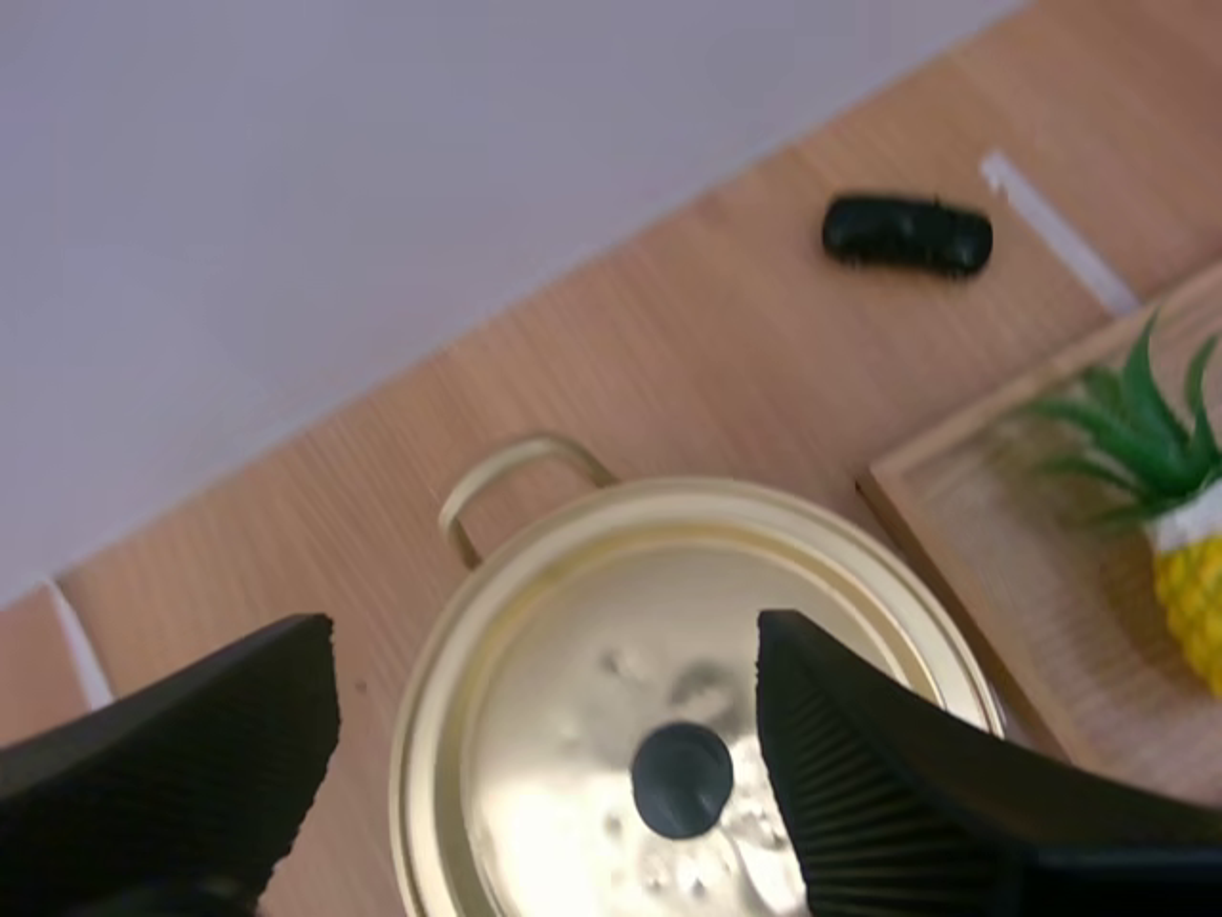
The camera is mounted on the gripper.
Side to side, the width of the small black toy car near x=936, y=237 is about 26 mm.
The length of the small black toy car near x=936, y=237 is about 67 mm.
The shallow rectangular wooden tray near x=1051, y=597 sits 265 mm from the camera.
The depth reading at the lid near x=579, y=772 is 212 mm.
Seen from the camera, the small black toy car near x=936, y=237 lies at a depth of 297 mm.
